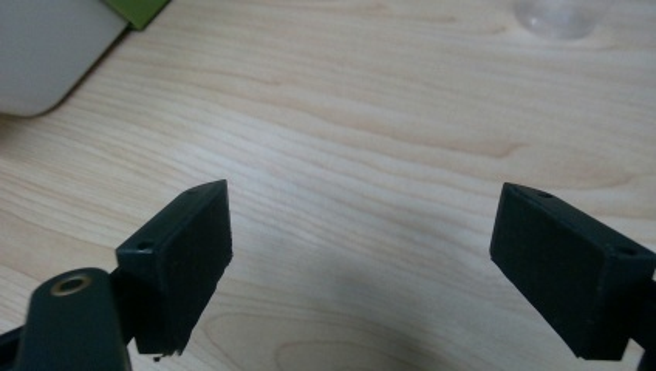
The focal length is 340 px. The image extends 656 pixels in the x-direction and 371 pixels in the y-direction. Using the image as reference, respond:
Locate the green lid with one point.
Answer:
(140, 8)

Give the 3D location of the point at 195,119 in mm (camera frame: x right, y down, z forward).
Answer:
(-73, -36, 185)

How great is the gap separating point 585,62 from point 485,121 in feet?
0.275

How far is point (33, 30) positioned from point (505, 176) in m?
0.244

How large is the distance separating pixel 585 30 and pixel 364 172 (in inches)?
6.77

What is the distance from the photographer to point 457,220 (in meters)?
0.150

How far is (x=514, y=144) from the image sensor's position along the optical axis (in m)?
0.170

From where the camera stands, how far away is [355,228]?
0.149 meters

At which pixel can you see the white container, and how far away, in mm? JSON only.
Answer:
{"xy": [47, 53], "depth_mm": 177}

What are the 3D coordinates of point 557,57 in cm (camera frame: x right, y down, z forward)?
(14.0, -7.7, 20.3)

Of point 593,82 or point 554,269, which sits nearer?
point 554,269

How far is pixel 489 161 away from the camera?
165 mm

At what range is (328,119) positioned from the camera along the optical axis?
182mm

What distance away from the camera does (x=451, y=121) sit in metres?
0.179

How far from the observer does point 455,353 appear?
0.123m

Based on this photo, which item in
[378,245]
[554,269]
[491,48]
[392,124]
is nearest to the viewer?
[554,269]

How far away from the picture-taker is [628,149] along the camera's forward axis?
0.547ft

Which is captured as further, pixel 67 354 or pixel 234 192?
pixel 234 192

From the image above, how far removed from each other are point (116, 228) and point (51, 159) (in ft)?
0.199
